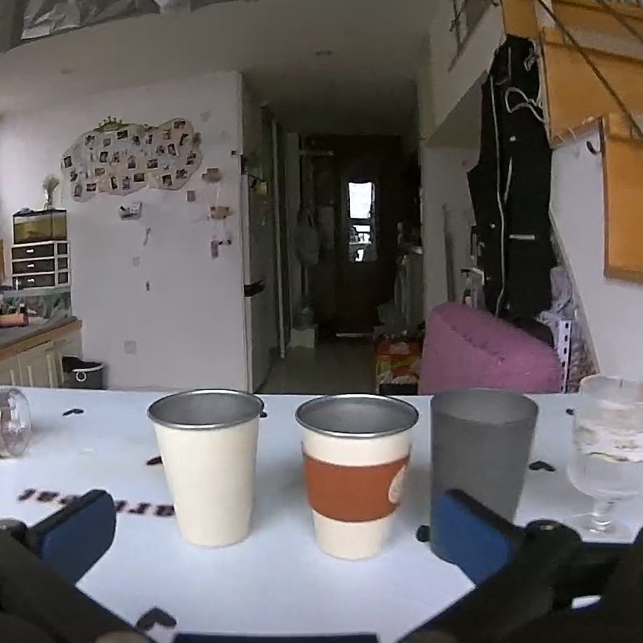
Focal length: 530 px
I'd like to know the width of the cream cup at pixel (208, 469). Measure in cm. Return JSON.
Answer:
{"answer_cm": 6.3}
How far off is the grey cup at pixel (481, 447) from whoever took this picture (cm)? Return JSON.
Answer:
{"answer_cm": 29.1}
So how long's the cream cup at pixel (208, 469) (cm)? Return JSON.
Answer:
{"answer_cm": 11.4}
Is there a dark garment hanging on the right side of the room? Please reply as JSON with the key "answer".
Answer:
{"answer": "yes"}
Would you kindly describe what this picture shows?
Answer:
A gripper is held over a white table with three cups in a row and clear glassware at either side, in a home with a photo display on the wall and a hallway behind.
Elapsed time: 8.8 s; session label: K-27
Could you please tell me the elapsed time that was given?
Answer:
The elapsed time given is 8.8 s.
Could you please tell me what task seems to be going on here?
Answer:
A gripper seems to be about to handle the cups lined up on the table.
